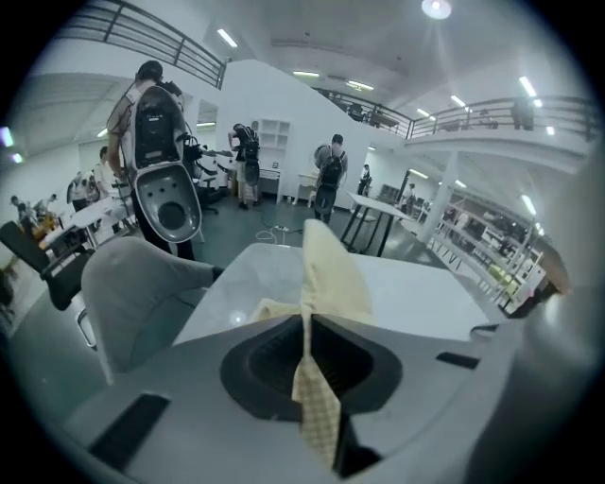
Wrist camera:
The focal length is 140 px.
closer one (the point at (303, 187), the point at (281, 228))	The point at (281, 228).
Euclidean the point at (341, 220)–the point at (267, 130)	2.7 metres.
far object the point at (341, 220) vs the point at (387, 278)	The point at (341, 220).
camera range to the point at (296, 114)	2.6 metres.
